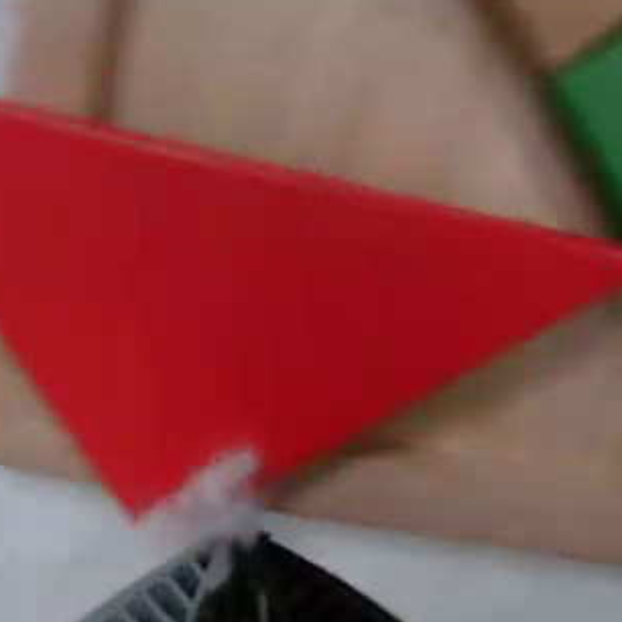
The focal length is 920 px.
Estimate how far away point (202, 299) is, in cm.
11.9
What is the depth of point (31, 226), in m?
0.117
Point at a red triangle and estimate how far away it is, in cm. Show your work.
Position in the image: (200, 303)
Endpoints: (165, 495), (243, 161)
Apparent span = sqrt((243 - 165)^2 + (495 - 161)^2) = 343 px
Physical span: about 4.7 cm
Depth = focal length * physical span / apparent span = 920 * 4.7 / 343 = 12.6 cm
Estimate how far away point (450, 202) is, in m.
0.118
